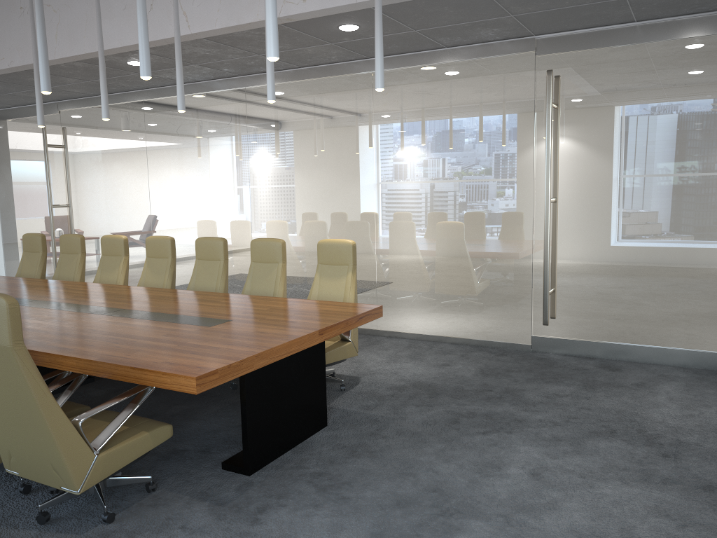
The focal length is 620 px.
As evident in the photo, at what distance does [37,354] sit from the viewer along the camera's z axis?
13.3 feet

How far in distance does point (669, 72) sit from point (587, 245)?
1.90m

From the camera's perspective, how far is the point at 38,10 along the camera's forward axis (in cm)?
435

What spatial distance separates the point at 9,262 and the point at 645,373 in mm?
11062

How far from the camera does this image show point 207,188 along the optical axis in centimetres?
921

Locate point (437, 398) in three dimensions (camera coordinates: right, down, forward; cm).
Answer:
(72, 117, 565)

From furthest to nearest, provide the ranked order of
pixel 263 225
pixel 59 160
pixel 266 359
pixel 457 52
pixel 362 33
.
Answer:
pixel 59 160 → pixel 263 225 → pixel 457 52 → pixel 362 33 → pixel 266 359

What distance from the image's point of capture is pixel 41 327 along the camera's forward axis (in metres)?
4.79

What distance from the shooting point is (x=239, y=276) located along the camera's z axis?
9.12m

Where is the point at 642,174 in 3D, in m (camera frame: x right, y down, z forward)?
(2.94, -0.97, 6.42)

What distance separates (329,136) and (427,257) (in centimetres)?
206

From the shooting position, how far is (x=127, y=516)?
3686mm

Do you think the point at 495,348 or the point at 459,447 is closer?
the point at 459,447

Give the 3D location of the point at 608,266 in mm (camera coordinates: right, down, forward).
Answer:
(2691, -26, 6694)

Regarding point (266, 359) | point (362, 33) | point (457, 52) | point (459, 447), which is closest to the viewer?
point (266, 359)

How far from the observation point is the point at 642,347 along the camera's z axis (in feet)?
21.7

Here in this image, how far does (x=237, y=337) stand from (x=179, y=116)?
5.99m

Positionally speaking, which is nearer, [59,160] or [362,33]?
[362,33]

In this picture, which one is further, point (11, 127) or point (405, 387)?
point (11, 127)

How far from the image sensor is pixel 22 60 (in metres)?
7.56

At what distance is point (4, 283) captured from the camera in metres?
7.32

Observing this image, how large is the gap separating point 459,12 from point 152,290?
412 cm

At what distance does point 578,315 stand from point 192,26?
16.7 feet
